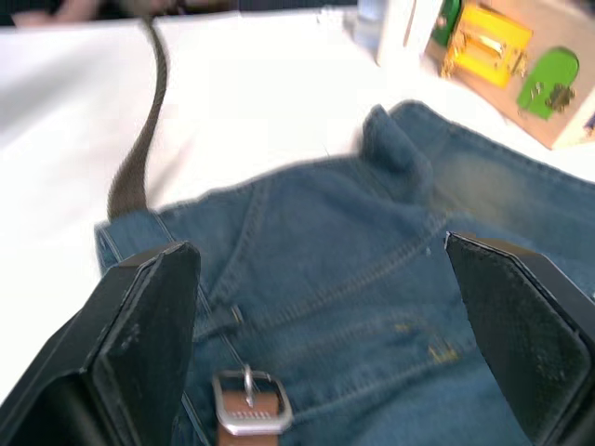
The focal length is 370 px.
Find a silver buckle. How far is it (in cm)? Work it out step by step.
Position in the image: (238, 426)
Edges: (215, 407), (287, 396)
Apparent span = sqrt((287 - 215)^2 + (407 - 396)^2) = 73 px
True span: about 3.4 cm
Depth = focal length * true span / apparent span = 370 * 3.4 / 73 = 17.2 cm
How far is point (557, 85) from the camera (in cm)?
33.4
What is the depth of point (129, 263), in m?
0.076
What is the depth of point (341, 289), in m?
0.235
